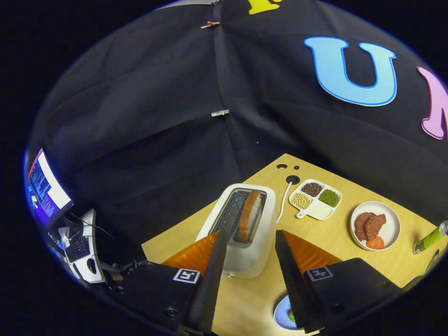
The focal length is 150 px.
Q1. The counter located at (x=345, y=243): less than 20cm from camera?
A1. no

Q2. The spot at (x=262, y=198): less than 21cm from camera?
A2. no

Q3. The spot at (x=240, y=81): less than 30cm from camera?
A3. no

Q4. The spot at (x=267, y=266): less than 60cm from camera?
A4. yes

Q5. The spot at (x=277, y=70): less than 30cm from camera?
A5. no

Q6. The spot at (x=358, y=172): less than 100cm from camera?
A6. yes

